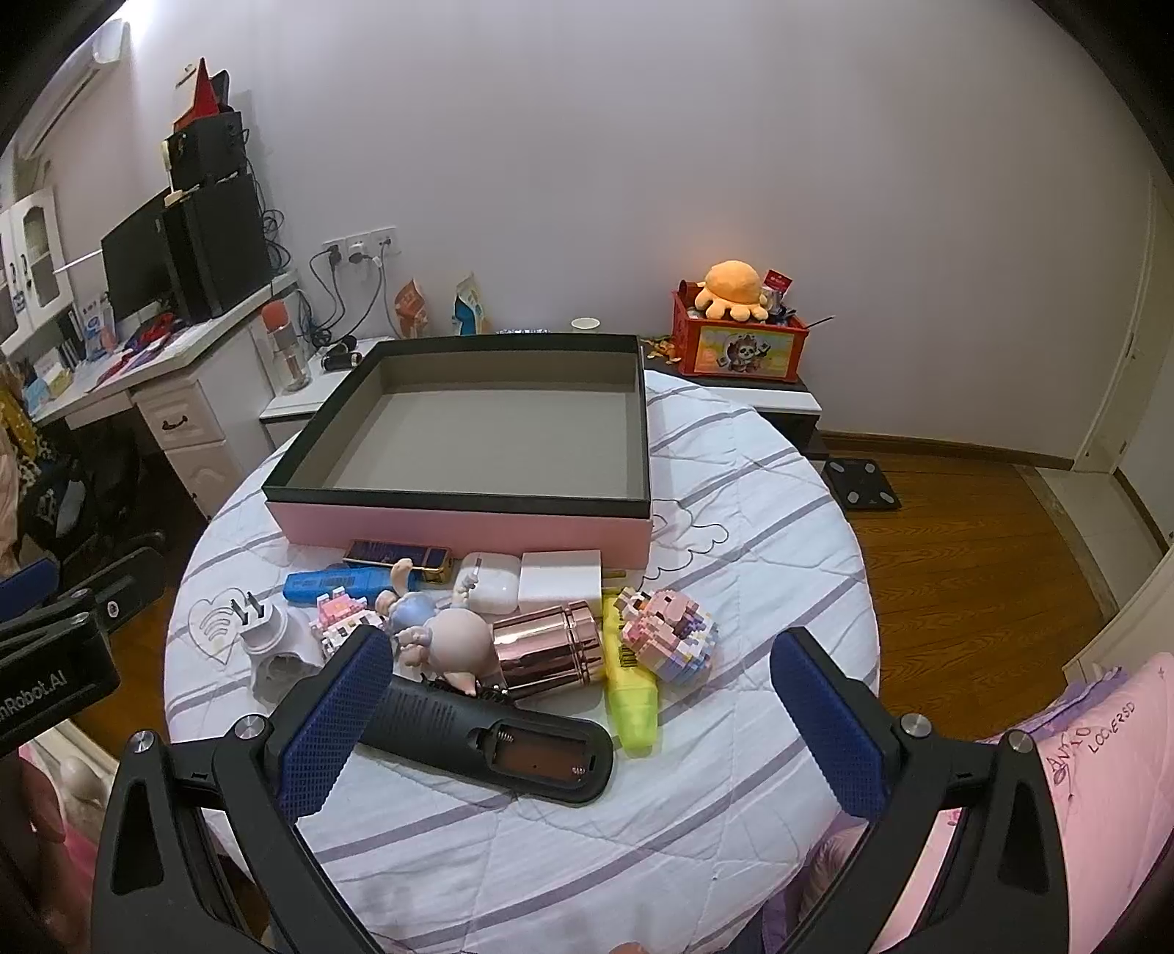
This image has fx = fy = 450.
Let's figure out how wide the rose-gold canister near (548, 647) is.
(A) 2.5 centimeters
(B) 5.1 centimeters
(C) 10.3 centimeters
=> B
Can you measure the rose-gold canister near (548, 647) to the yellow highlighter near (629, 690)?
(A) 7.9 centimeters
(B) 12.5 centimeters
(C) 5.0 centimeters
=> C
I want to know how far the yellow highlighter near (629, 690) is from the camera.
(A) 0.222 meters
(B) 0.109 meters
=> A
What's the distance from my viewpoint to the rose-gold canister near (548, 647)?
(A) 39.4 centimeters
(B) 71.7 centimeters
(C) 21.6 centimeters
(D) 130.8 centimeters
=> C
